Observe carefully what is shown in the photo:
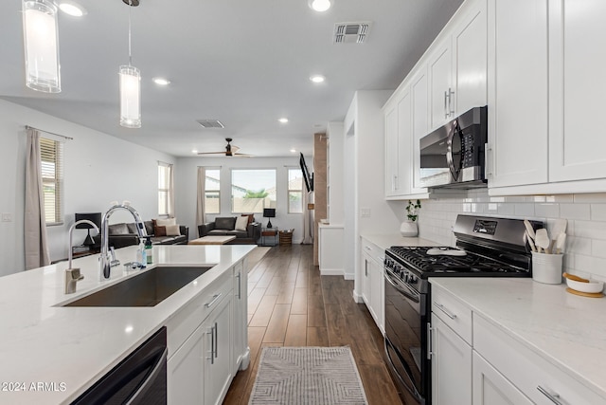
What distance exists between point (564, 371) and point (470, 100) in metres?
1.46

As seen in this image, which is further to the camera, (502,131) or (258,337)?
(258,337)

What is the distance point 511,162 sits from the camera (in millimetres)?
1390

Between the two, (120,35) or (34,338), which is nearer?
(34,338)

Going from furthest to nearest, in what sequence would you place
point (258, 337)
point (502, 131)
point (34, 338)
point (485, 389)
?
point (258, 337), point (502, 131), point (485, 389), point (34, 338)

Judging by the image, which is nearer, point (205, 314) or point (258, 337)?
point (205, 314)

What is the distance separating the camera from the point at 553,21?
1.14 meters

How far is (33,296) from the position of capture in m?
1.23

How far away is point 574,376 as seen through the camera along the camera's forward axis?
2.34 feet

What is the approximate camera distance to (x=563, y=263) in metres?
1.47

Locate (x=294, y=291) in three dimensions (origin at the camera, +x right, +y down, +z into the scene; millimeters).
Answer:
(-129, 1277, 4289)

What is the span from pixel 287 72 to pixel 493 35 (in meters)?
2.19

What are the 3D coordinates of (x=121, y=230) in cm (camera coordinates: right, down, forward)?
(-392, 59, 646)

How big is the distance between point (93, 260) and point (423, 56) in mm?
2881

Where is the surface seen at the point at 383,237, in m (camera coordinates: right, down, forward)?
(0.91, 0.39, 3.37)

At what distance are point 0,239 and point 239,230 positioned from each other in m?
4.91

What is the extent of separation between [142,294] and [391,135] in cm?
286

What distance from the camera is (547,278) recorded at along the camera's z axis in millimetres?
1438

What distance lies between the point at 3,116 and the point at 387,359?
5.78m

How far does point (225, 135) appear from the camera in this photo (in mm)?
6469

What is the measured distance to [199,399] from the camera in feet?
4.63

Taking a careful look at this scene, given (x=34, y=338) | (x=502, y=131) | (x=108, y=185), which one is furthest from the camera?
(x=108, y=185)

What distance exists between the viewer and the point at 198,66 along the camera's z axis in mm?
3166
